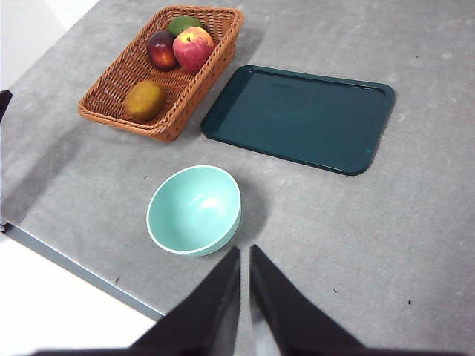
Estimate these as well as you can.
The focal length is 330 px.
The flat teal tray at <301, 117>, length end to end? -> The overall length of the flat teal tray at <301, 117> works out to 27.0 cm.
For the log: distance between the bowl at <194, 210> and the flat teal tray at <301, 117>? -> The bowl at <194, 210> and the flat teal tray at <301, 117> are 21.2 cm apart.
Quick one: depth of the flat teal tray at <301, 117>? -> Relative to the camera, the flat teal tray at <301, 117> sits at a depth of 50.7 cm.
